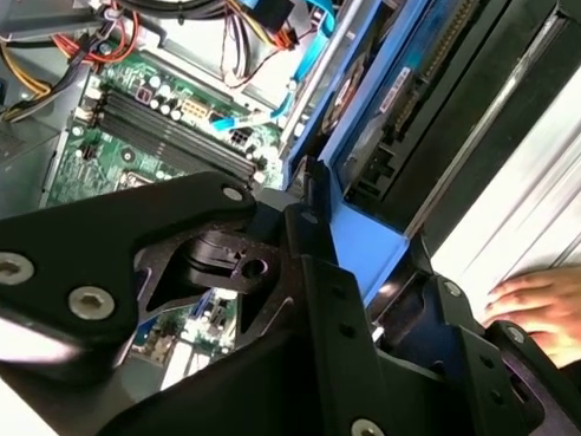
What's the distance to the spot at pixel (117, 50) from the camera position? Tell me briefly. 14.0 inches, roughly.
I'd like the distance from the camera to the spot at pixel (178, 219). Tell me briefly. 3.7 inches, roughly.
What's the distance to the spot at pixel (278, 230) from the camera position? Tell me briefly. It's roughly 4.6 inches from the lens.
In this picture, how far from the camera is the spot at pixel (490, 125)? Tell me briefly. The camera is 9.0 inches from the spot at pixel (490, 125).
More than 20 inches between the camera and the spot at pixel (158, 62)? no
